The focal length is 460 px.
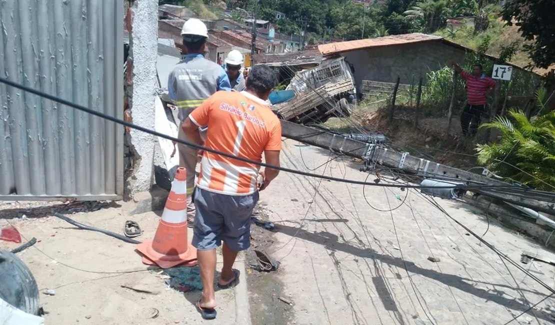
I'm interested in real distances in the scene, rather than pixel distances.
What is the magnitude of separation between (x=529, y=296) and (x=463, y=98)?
9.48 metres

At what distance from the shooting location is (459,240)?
616 centimetres

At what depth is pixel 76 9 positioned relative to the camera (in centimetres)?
454

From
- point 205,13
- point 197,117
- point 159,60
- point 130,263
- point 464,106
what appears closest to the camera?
point 197,117

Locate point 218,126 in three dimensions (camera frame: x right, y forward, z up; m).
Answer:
(-0.44, 3.40, 0.27)

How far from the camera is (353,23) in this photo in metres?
59.6

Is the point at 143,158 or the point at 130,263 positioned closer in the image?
the point at 130,263

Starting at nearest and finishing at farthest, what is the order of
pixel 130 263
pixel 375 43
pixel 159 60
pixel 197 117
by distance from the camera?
pixel 197 117 < pixel 130 263 < pixel 159 60 < pixel 375 43

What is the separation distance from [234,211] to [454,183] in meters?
2.17

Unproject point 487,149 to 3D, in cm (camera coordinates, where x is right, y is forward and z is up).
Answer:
(370, 806, 23)

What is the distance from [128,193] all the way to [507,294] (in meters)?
4.28

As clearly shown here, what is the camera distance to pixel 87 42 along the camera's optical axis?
15.2 feet

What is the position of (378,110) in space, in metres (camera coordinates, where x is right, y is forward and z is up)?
(3.47, 15.78, 1.78)

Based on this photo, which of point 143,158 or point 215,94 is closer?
point 215,94

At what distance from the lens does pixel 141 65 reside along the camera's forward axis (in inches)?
205

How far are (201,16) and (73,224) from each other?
6585 cm

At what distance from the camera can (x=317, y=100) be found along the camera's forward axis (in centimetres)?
1549

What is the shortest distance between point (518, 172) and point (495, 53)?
47.9 feet

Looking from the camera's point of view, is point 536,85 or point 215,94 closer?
point 215,94

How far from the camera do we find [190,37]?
474 centimetres

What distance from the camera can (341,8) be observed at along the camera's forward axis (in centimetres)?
7375

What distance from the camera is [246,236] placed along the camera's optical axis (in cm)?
372

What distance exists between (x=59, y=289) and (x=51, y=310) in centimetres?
29
